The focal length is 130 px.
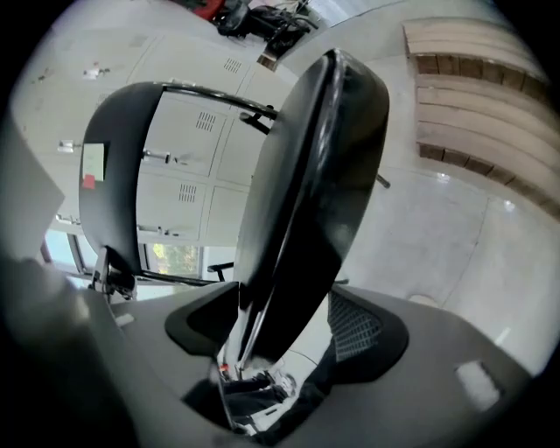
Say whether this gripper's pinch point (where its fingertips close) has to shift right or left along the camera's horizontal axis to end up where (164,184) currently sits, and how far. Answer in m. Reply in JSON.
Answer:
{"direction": "left", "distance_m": 0.432}

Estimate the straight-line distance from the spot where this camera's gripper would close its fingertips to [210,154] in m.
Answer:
0.535

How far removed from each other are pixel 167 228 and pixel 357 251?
2.654 feet

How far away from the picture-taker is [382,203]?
1.564 feet

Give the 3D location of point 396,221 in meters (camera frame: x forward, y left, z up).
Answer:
(0.429, -0.452, -0.006)

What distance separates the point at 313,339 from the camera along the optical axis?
55.9 centimetres

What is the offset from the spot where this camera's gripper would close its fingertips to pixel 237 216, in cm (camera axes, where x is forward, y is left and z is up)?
(49.4, 20.9, 7.1)

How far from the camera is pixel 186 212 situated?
46.4 cm

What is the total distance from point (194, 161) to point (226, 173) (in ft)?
0.439

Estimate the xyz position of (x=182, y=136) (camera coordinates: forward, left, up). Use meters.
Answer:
(0.360, 0.367, 0.303)

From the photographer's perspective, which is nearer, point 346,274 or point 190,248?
point 346,274

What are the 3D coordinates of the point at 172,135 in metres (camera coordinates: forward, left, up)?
(0.337, 0.395, 0.305)

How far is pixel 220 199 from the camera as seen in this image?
0.531 metres

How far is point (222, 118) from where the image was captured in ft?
1.355

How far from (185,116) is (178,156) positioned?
0.494 feet

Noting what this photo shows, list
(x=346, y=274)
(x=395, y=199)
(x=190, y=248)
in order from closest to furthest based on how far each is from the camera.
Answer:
(x=395, y=199) < (x=346, y=274) < (x=190, y=248)

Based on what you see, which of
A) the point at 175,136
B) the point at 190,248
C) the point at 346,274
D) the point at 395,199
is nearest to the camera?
the point at 175,136

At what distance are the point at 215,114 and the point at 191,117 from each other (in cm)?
9.4

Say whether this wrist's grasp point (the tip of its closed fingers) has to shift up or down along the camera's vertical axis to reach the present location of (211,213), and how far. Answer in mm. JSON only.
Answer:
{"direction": "up", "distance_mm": 85}

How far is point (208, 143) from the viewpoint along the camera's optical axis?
42.3 centimetres

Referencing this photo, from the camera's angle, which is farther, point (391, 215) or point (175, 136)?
point (391, 215)

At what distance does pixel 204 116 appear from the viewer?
0.374 metres

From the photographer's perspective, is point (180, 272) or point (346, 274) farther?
point (180, 272)

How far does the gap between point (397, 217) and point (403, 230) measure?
2.27 inches

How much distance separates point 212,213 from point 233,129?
1.178ft

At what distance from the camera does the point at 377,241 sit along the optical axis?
18.72 inches

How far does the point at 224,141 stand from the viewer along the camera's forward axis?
454mm
